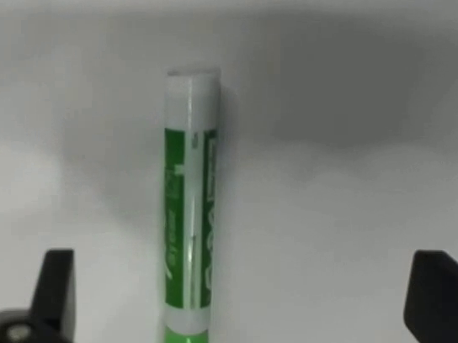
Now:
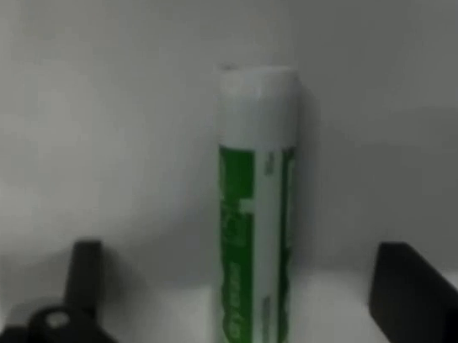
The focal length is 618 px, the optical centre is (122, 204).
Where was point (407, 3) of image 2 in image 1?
[296, 33]
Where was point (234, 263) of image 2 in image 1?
[171, 210]
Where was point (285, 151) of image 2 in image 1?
[207, 132]
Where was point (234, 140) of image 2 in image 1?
[172, 123]
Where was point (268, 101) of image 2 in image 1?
[196, 97]
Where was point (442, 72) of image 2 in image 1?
[322, 82]
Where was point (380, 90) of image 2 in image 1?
[278, 93]
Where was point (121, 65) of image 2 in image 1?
[98, 70]
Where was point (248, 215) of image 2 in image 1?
[180, 177]
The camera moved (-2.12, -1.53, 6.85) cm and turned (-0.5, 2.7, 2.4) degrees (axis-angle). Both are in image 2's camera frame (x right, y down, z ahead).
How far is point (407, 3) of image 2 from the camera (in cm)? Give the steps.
Same point in image 1: (296, 33)
Lens distortion: small
Corrected for the turn = (296, 33) rotated by (0.5, -2.7, -2.4) degrees = (258, 23)
Parallax in x = 258 - 407 = -149 px
Pixels from centre = 258 - 122 = 136 px
Depth = (focal length * move right - pixels from centre * move ahead) / parallax = (618 * (-2.12) - 136 * 6.85) / (-149) = (-1310.16 - 931.6) / (-149) = -2241.76 / (-149) = 15.0 cm
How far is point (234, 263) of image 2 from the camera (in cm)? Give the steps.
Same point in image 1: (171, 210)
Lens distortion: small
Corrected for the turn = (171, 210) rotated by (0.5, -2.7, -2.4) degrees = (142, 203)
Parallax in x = 142 - 234 = -92 px
Pixels from centre = 142 - 122 = 20 px
Depth = (focal length * move right - pixels from centre * move ahead) / parallax = (618 * (-2.12) - 20 * 6.85) / (-92) = (-1310.16 - 137) / (-92) = -1447.16 / (-92) = 15.7 cm
